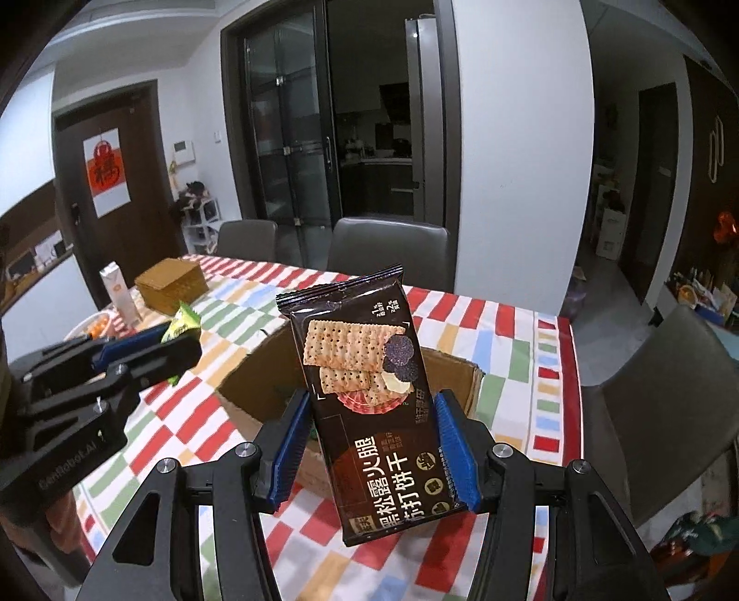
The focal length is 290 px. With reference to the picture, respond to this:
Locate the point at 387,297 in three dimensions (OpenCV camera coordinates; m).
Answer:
(0.006, -0.009, 0.126)

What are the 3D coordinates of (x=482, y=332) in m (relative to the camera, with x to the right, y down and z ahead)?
(0.214, 0.028, 0.531)

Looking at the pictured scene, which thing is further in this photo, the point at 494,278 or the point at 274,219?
the point at 274,219

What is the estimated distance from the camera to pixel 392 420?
0.109 m

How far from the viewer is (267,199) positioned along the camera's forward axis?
73.62 inches

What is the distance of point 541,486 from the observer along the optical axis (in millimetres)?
62

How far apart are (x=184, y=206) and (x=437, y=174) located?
1.877 meters

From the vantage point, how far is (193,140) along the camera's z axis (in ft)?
5.492

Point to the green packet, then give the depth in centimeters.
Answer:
(183, 324), 12.9 centimeters

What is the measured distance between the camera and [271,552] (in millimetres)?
233

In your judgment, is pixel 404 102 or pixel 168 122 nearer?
pixel 168 122

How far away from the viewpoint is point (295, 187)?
1.717 m

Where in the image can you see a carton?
(121, 291)

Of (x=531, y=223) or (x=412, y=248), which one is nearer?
(x=412, y=248)

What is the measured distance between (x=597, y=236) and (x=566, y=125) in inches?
100.70

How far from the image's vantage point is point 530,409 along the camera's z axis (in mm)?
375

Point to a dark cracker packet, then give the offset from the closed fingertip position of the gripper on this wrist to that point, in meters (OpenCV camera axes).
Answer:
(370, 393), offset (-0.002, -0.006, -0.017)

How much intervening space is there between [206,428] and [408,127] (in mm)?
3758

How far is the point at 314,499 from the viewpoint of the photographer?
0.965ft

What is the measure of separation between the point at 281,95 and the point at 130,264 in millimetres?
1666
